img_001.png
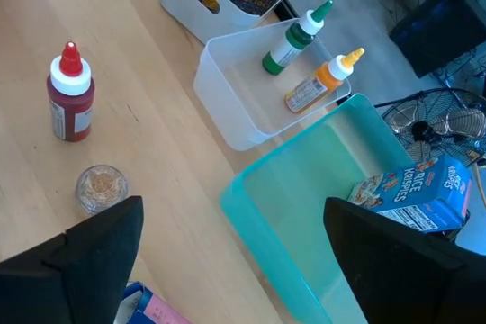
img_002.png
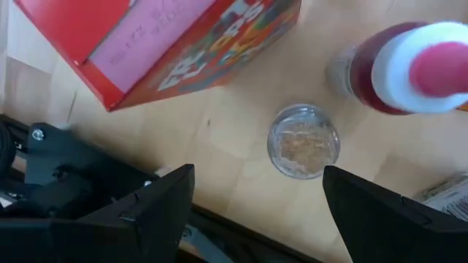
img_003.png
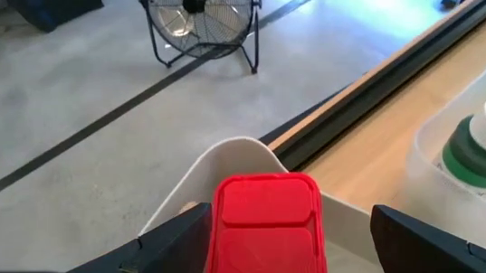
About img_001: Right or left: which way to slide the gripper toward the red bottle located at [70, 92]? left
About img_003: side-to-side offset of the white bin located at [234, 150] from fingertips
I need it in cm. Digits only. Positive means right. -2.5
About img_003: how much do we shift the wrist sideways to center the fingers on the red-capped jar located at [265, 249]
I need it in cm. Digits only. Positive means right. -0.9
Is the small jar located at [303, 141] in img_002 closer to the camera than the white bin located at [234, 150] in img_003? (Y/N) Y.
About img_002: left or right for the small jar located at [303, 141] right
